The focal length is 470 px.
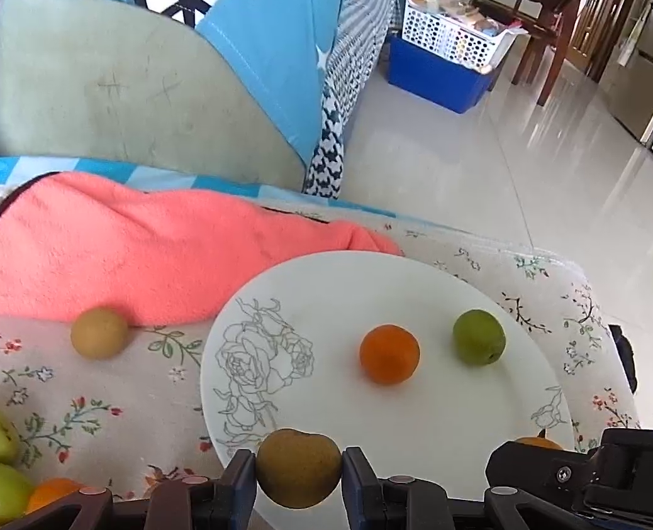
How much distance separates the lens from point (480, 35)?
55.65 inches

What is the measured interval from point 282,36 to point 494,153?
4.162 ft

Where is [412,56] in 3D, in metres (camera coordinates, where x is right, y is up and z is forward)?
(0.315, 0.774, 1.595)

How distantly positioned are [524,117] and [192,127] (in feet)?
6.153

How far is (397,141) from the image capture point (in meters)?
1.300

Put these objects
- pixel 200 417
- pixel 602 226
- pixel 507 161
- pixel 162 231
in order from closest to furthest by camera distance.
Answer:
pixel 200 417
pixel 162 231
pixel 602 226
pixel 507 161

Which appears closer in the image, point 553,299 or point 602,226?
point 553,299

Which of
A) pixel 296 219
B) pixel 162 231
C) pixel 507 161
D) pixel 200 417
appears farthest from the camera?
pixel 507 161

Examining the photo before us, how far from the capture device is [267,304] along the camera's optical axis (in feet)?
0.837

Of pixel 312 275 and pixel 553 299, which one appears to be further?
pixel 553 299

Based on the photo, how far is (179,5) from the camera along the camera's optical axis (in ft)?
0.979

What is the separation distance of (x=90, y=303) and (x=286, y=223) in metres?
0.138

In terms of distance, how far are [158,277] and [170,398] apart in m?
0.070

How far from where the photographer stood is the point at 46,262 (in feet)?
0.770

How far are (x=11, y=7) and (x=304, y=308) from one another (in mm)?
366

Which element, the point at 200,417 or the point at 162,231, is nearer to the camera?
the point at 200,417

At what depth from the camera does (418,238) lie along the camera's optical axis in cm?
36.3

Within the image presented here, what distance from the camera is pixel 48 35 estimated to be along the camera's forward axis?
0.315 meters

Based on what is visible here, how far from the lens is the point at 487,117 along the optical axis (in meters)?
1.713

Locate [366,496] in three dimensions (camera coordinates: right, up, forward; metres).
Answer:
(0.010, -0.053, 0.099)

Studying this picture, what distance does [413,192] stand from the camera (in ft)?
3.571

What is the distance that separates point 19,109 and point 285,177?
0.866 ft

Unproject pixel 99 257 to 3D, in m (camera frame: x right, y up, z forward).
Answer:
(-0.127, 0.008, 0.245)
